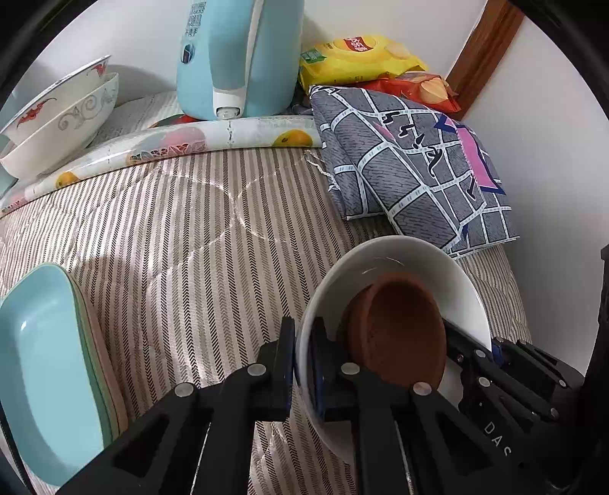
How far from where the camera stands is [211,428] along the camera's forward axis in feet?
0.163

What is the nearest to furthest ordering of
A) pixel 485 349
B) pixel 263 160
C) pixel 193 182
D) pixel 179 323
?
1. pixel 485 349
2. pixel 179 323
3. pixel 193 182
4. pixel 263 160

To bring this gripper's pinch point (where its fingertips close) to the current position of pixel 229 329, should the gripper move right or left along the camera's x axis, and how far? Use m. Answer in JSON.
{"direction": "left", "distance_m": 0.044}

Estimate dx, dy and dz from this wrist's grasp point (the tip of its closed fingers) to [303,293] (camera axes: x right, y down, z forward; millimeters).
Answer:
(2, -16, 27)

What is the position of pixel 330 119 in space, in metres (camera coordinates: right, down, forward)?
(0.025, -0.120, 0.165)

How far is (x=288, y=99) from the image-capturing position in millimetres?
222

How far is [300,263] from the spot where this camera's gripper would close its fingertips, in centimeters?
5.1

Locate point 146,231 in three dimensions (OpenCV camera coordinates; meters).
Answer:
(-0.119, -0.026, 0.150)

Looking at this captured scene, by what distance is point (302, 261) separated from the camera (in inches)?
6.59

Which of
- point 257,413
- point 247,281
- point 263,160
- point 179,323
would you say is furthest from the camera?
point 263,160

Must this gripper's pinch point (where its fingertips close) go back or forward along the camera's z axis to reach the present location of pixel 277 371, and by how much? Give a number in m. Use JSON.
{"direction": "back", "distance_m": 0.051}

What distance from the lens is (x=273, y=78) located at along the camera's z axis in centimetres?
18.0

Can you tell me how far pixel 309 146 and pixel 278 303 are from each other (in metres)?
0.159

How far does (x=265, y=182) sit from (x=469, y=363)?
20.0 centimetres

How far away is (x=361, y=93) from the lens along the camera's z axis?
0.174 m

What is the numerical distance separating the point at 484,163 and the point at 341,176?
22.8 centimetres

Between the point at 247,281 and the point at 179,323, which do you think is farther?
the point at 247,281

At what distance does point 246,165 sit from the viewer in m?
0.196

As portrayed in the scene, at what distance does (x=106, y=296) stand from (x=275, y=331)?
0.412ft

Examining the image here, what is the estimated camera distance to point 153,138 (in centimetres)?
15.8

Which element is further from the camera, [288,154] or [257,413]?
[288,154]

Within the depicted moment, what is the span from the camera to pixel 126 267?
135 mm

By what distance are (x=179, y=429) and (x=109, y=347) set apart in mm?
114

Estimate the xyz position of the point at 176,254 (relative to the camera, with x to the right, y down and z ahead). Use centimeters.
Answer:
(-8.8, -0.8, 14.8)

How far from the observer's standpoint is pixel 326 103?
164 mm

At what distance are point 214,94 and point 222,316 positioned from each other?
202 millimetres

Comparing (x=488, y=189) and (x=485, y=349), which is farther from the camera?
(x=488, y=189)
